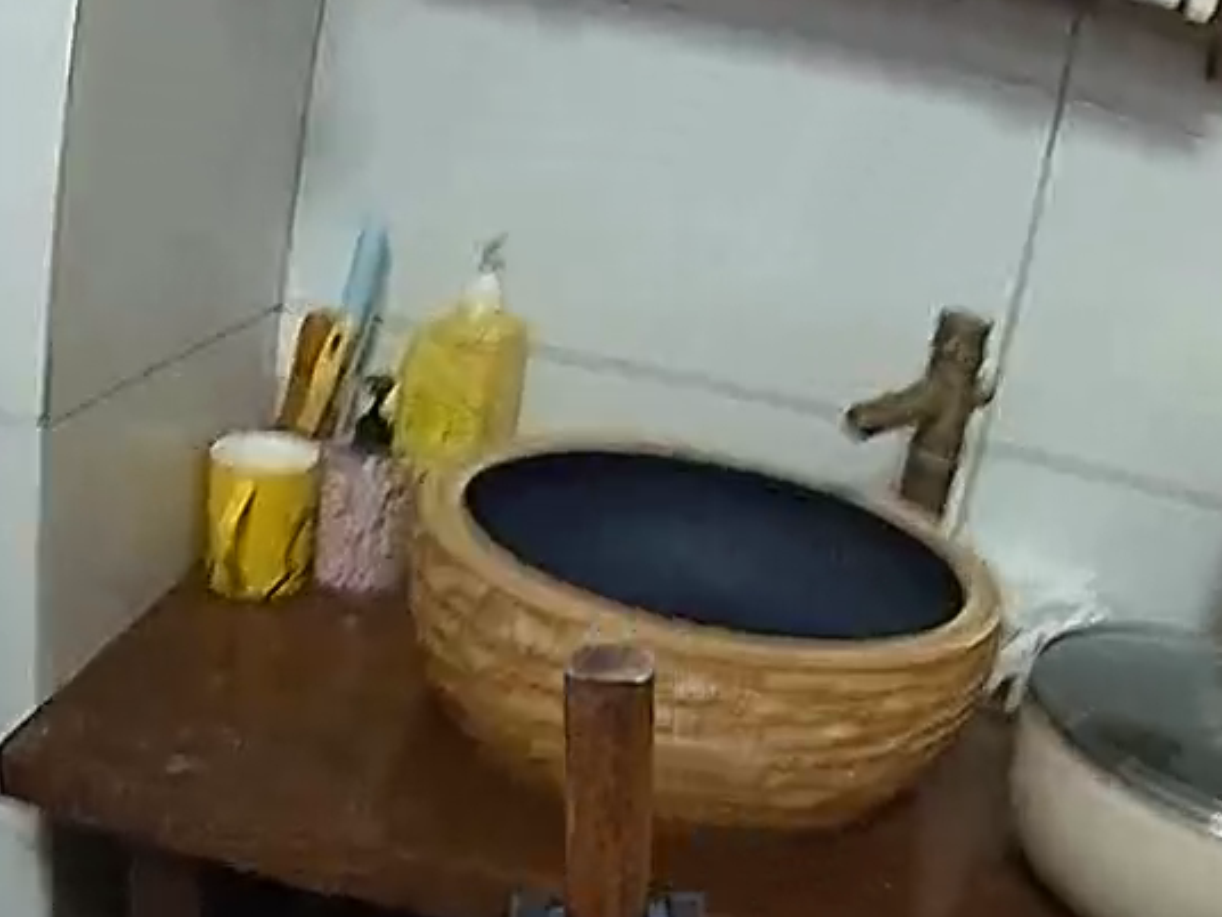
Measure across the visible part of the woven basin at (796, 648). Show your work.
Actual size ≈ 33.7 cm
Edge pixels: (412, 574), (974, 705)
Apparent size = √((974 - 412)² + (705 - 574)²) = 577 px
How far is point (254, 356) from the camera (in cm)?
109.4
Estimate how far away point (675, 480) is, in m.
1.042
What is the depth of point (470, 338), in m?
1.058
